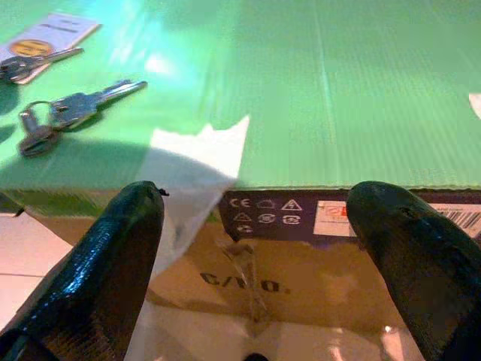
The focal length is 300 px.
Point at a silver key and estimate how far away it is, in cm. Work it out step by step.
Location: (71, 110)
Endpoints: (51, 119), (146, 83)
Apparent size = √((146 − 51)² + (119 − 83)²) = 102 px
Physical size ≈ 5.2 cm
Depth = focal length × physical size ÷ apparent size = 300 × 5.2 ÷ 102 = 15.3 cm
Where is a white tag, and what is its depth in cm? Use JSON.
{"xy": [58, 31], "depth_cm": 21.9}
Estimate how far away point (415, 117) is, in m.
0.133
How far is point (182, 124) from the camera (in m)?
0.147
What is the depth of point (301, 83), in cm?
15.3
